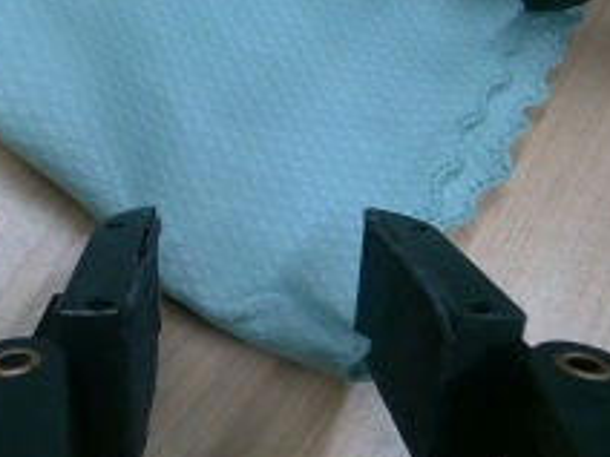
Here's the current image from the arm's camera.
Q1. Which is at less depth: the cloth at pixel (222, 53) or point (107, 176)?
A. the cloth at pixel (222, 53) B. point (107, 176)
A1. B

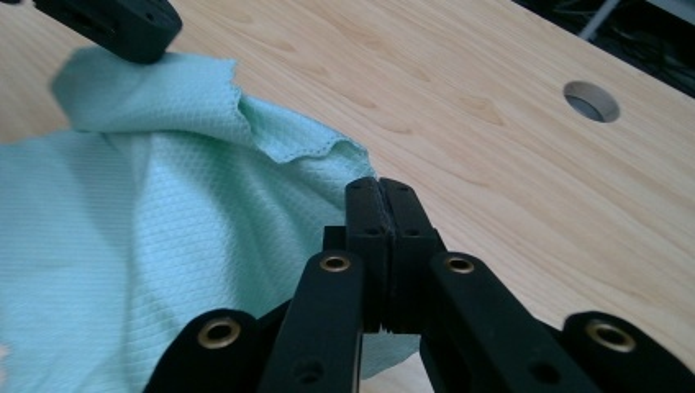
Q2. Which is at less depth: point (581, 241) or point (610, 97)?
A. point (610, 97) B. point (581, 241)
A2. B

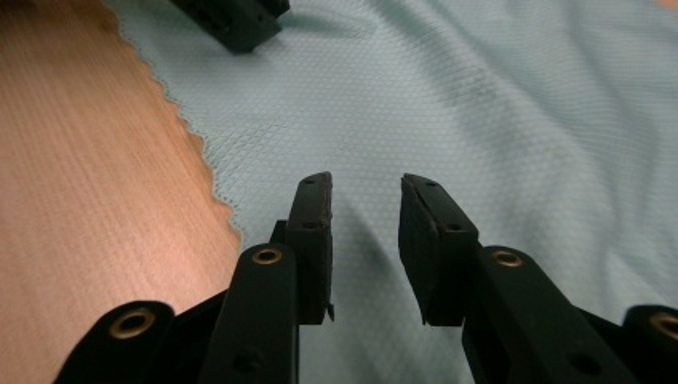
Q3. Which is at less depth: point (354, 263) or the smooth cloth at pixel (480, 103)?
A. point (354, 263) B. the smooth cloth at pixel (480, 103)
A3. A

